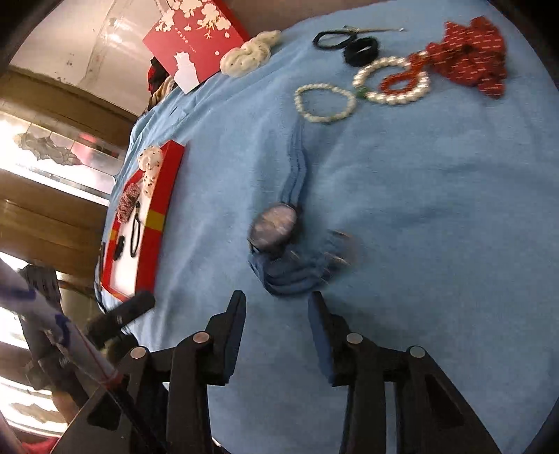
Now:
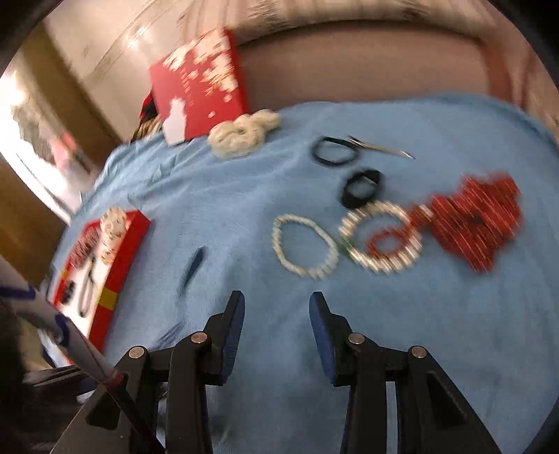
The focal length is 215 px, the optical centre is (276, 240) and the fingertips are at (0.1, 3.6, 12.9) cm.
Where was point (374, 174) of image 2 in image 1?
[372, 41]
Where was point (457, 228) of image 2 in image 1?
[453, 60]
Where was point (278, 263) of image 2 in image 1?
[306, 119]
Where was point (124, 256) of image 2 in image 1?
[165, 181]
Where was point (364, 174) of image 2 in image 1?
[364, 41]
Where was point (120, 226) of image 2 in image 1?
[157, 156]
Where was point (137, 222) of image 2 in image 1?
[172, 148]
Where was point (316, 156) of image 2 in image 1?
[318, 46]
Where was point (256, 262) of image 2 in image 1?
[286, 127]
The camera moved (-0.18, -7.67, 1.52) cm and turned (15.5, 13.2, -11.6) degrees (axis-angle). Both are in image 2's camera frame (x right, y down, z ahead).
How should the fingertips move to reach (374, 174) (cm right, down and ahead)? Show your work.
Same point in image 1: (372, 41)
Lens distortion: too large to triangulate
Estimated depth: about 18.2 cm
Right of the camera: about 9.3 cm
Down from the camera: about -6.3 cm
From the fingertips = (right, down, depth) - fingertips = (9.3, -6.3, 18.2) - (0.1, 3.6, 12.9) = (9.2, -9.9, 5.3) cm
If I closed now, would that point be between the fingertips? no
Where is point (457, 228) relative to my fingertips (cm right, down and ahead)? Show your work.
Same point in image 1: (453, 60)
Lens distortion: too large to triangulate
Estimated depth: about 12.3 cm
Right of the camera: about 14.2 cm
Down from the camera: about -0.9 cm
From the fingertips = (right, down, depth) - fingertips = (14.2, -0.9, 12.3) - (0.1, 3.6, 12.9) = (14.1, -4.5, -0.6) cm
If I closed now, would that point be between the fingertips? no
